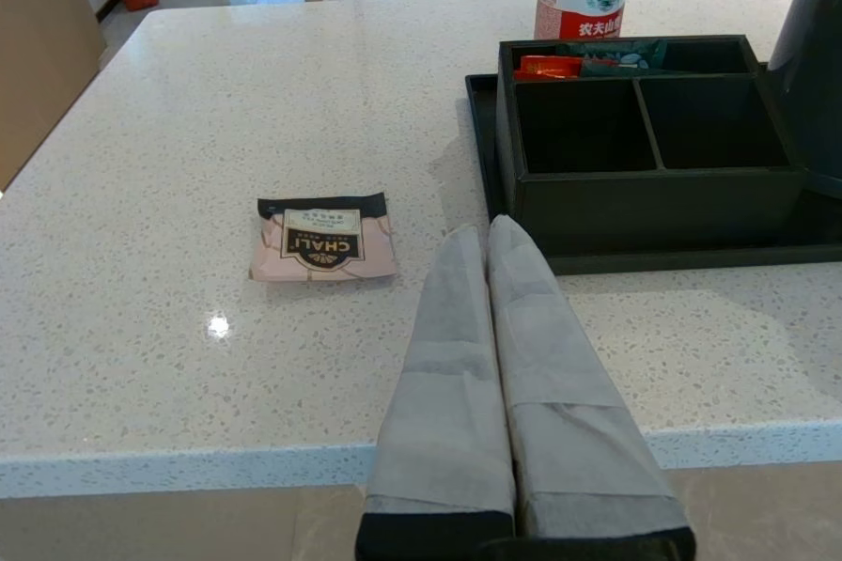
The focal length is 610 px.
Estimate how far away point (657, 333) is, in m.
0.340
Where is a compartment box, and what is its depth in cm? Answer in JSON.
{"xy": [654, 165], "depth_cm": 34.7}
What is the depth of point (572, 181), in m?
0.339
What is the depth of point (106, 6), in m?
3.212
